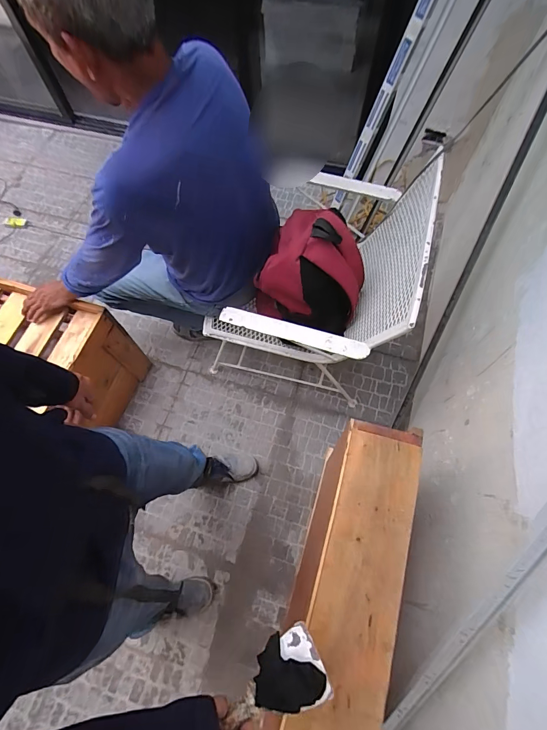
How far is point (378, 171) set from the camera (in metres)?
1.60

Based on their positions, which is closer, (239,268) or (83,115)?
(239,268)

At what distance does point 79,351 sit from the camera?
1061 millimetres

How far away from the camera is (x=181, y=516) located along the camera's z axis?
1.21 meters

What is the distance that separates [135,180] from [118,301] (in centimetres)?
54.2

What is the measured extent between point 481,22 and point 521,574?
1.31 metres

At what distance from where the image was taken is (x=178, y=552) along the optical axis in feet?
3.87

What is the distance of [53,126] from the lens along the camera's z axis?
2035 millimetres

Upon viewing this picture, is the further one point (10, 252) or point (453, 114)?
point (10, 252)

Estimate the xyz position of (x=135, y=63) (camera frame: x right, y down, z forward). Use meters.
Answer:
(-0.240, -0.523, 0.612)

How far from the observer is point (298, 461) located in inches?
50.25

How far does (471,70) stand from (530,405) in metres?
1.11

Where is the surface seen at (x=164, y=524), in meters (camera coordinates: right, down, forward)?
(-0.371, 0.545, 1.204)

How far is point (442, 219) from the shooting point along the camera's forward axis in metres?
1.64

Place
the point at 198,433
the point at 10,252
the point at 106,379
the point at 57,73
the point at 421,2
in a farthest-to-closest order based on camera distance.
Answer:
the point at 57,73
the point at 10,252
the point at 198,433
the point at 106,379
the point at 421,2

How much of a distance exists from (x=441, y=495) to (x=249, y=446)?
67.2cm

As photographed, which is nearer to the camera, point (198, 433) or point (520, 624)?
point (520, 624)

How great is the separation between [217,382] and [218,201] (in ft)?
2.48

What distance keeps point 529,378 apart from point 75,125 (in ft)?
8.40

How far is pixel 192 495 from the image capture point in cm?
123.0

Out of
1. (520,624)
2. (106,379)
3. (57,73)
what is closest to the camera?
(520,624)

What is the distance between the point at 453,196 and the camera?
61.95 inches

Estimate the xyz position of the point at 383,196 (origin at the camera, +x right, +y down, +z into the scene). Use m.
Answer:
(0.325, -0.497, 1.040)
